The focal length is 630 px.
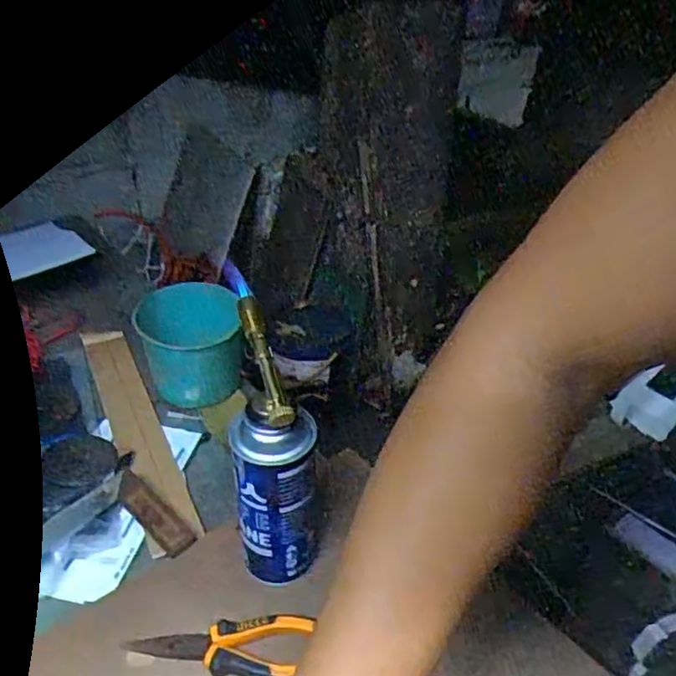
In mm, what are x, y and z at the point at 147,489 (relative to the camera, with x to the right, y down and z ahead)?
(-189, 150, 622)

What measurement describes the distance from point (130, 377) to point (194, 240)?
0.571m

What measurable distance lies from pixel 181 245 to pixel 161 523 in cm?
78.2

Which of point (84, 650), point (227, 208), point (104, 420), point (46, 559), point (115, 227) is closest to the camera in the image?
point (84, 650)

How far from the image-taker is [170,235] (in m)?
1.251

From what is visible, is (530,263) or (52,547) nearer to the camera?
(530,263)

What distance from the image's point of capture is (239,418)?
0.471 metres

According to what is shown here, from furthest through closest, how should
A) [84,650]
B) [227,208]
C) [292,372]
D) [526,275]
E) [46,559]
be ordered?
[292,372]
[227,208]
[46,559]
[84,650]
[526,275]

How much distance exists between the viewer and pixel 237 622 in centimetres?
51.3

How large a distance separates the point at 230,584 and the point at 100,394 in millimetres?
306

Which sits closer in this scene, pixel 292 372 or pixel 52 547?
pixel 52 547

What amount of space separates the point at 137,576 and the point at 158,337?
249mm

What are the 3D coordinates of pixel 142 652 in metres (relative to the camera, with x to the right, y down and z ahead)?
(-0.154, 0.247, 0.493)

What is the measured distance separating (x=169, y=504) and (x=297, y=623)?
7.35 inches

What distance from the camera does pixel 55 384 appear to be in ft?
2.451

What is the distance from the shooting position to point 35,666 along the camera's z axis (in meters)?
0.482

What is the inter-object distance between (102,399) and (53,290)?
20.6 centimetres

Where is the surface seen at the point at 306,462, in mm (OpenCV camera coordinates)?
(-24, 94, 473)

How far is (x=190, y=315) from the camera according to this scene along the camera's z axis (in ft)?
2.306

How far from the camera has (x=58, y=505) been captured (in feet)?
1.987

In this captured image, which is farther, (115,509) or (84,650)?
(115,509)

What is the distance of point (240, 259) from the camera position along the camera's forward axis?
1.303 meters

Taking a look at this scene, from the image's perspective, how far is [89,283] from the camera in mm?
867
